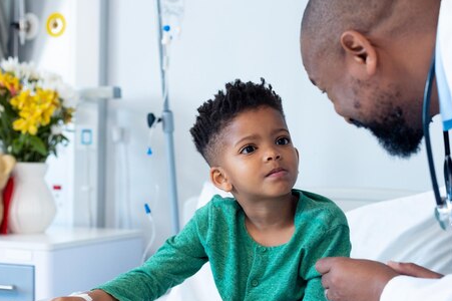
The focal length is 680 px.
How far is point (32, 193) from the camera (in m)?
2.432
